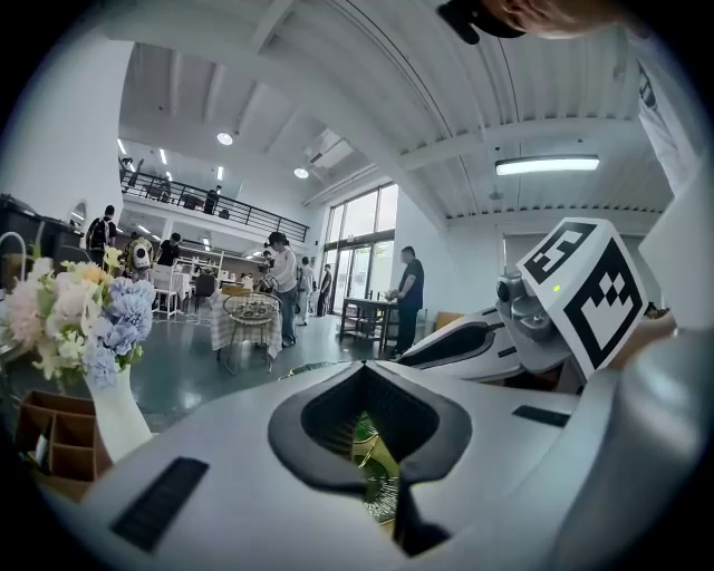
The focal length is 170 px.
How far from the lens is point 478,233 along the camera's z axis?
2825mm

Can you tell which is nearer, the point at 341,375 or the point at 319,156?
the point at 341,375

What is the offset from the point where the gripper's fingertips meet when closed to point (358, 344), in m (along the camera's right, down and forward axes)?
(-0.018, 1.011, 2.697)

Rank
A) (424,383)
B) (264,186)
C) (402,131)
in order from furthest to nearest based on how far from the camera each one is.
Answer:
(264,186) → (402,131) → (424,383)

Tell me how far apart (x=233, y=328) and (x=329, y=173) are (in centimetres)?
561.0

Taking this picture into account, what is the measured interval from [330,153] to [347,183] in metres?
1.047

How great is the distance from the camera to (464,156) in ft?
5.105

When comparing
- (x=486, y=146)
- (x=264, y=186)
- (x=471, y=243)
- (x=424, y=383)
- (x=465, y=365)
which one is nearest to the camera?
(x=424, y=383)

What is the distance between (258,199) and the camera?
4904 mm

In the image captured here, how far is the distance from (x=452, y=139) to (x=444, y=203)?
146.2cm

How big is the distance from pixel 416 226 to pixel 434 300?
170.2 cm

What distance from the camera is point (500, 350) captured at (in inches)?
3.80

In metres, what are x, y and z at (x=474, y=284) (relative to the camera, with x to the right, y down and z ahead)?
(2.160, 0.045, 2.800)

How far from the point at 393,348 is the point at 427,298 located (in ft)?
4.182

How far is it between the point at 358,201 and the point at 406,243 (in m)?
2.536

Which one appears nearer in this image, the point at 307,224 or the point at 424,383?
the point at 424,383

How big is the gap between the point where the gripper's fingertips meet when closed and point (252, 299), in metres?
1.541

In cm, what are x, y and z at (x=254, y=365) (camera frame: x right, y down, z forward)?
(-103.4, 82.2, 141.8)

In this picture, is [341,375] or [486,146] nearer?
[341,375]

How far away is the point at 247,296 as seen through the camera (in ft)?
4.513

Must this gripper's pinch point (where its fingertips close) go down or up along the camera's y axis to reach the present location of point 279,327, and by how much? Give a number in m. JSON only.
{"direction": "down", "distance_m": 0.428}

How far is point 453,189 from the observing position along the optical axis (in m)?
2.243

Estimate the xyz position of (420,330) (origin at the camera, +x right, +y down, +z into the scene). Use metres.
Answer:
(1.223, 0.972, 3.217)

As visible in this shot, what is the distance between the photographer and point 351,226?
17.100 feet

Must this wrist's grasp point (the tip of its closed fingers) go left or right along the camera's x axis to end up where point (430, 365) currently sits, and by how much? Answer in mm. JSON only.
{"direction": "right", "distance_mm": 51}

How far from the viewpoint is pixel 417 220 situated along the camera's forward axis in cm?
363.6

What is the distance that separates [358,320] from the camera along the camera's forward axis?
115.06 inches
